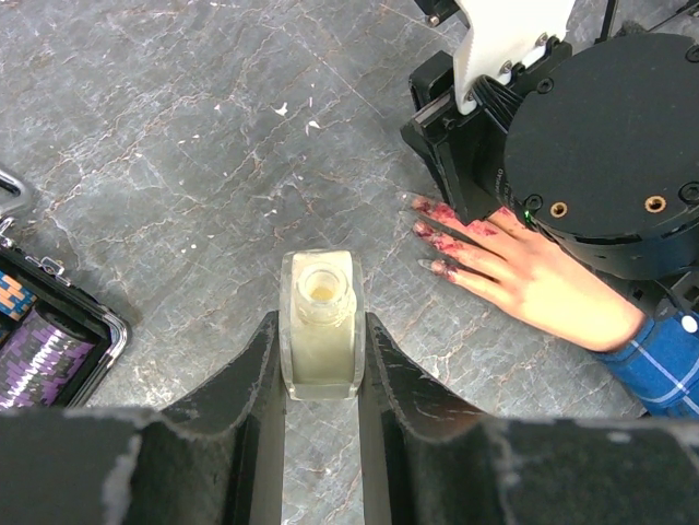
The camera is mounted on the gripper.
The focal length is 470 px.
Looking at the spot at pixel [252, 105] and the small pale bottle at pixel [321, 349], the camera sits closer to the small pale bottle at pixel [321, 349].
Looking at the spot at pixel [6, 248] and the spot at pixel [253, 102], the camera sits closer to the spot at pixel [6, 248].
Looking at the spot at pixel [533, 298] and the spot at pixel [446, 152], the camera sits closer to the spot at pixel [446, 152].
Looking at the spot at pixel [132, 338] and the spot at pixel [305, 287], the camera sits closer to the spot at pixel [305, 287].
